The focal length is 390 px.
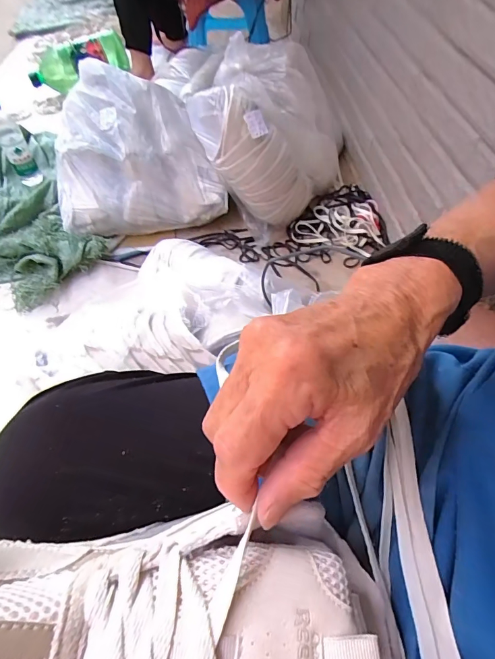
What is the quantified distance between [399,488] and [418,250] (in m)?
0.15

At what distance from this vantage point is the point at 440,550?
21.5cm

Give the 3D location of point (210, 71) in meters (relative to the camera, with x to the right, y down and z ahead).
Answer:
(-0.115, -0.793, 1.201)

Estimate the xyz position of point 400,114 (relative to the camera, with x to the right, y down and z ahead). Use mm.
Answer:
(337, -473, 858)

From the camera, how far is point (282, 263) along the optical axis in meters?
0.95

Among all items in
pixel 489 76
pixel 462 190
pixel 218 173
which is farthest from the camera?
pixel 218 173

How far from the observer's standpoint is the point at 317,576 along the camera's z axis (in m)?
0.17

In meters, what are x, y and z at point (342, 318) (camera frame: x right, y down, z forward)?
(0.041, -0.005, 0.168)

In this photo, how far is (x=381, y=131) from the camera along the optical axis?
96.3cm

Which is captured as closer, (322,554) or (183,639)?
(183,639)

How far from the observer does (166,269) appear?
0.74m

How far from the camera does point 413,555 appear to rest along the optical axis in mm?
220

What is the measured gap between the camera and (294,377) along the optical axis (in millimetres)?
144

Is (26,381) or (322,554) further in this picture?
(26,381)

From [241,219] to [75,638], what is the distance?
0.97 metres

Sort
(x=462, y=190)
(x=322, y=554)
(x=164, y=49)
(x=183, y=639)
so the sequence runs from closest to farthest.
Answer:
1. (x=183, y=639)
2. (x=322, y=554)
3. (x=462, y=190)
4. (x=164, y=49)

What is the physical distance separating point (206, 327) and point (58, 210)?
686 mm

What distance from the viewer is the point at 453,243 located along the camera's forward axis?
0.21m

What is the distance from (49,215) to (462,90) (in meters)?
0.95

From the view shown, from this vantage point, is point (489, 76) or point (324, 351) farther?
point (489, 76)

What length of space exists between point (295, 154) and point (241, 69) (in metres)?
0.26

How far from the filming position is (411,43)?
0.83 meters

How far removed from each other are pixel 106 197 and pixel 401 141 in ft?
2.27
